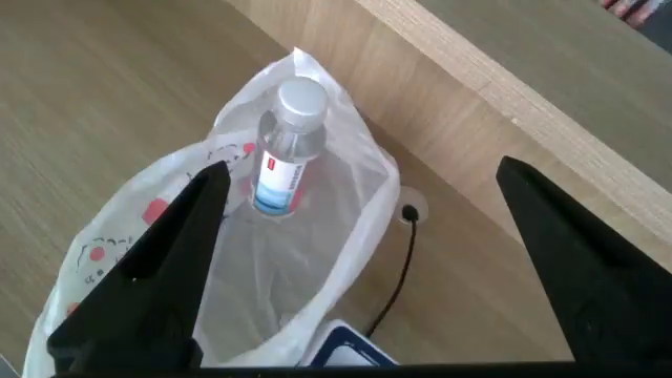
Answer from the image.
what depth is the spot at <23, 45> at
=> 414mm
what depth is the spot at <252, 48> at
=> 513mm
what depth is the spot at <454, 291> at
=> 436mm
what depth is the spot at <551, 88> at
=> 214mm
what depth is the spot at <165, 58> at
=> 470mm
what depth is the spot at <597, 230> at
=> 84mm
